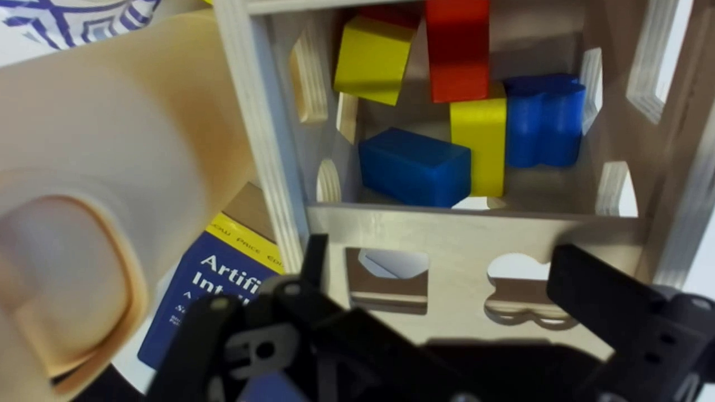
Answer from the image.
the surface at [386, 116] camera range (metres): 0.242
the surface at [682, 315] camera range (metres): 0.107
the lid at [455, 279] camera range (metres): 0.165
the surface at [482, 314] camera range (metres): 0.171
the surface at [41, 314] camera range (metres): 0.099
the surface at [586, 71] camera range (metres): 0.212
